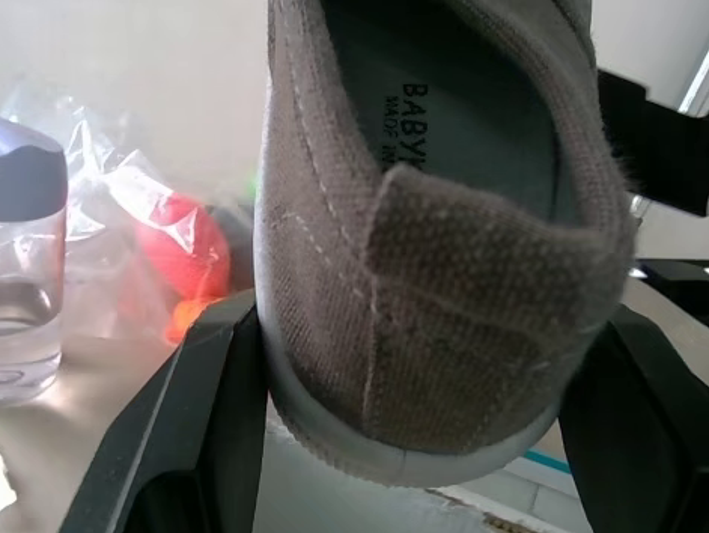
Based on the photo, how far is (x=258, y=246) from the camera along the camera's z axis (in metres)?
0.081

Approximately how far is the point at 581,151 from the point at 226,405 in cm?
5.4

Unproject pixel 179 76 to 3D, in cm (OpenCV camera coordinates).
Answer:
(-16.8, -18.4, 57.3)

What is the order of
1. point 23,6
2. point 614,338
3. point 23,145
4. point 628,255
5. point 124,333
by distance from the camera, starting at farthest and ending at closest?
1. point 23,6
2. point 124,333
3. point 23,145
4. point 614,338
5. point 628,255

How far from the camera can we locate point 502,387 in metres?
0.062

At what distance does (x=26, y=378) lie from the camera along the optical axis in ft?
0.967

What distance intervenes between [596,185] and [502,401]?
0.027 metres

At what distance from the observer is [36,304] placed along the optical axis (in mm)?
288

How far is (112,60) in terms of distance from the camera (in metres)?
0.534

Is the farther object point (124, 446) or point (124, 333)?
point (124, 333)

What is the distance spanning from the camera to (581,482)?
3.24 inches

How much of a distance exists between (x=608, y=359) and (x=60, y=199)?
27.2 cm

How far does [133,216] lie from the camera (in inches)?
13.59

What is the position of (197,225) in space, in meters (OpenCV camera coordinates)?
(-0.091, -0.024, 0.346)

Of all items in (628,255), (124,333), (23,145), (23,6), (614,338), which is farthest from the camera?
(23,6)

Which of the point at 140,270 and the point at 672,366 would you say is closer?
the point at 672,366

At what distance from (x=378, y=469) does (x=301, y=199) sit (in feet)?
0.117

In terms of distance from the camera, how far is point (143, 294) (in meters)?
0.342

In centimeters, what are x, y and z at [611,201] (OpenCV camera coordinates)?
(2.8, -0.7, 6.5)

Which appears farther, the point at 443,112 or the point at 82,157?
the point at 82,157

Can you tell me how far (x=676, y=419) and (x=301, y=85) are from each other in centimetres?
5.7

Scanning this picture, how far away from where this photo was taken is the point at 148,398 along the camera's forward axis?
0.071 meters
